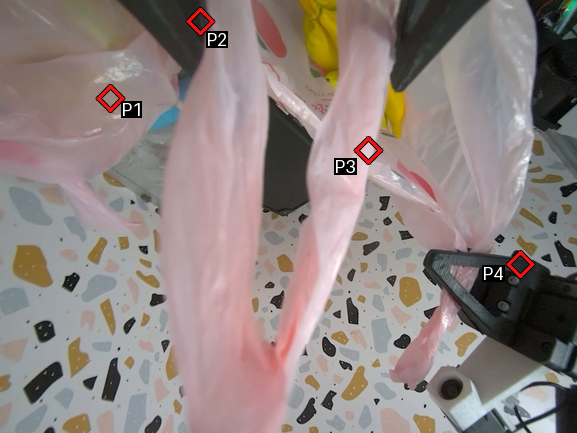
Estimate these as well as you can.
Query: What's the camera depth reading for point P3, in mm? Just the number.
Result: 81
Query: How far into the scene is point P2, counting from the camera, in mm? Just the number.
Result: 72
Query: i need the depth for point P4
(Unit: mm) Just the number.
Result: 177
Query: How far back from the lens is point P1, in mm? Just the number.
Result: 219
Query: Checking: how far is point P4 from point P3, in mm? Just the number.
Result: 190
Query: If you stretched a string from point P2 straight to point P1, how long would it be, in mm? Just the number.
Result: 198
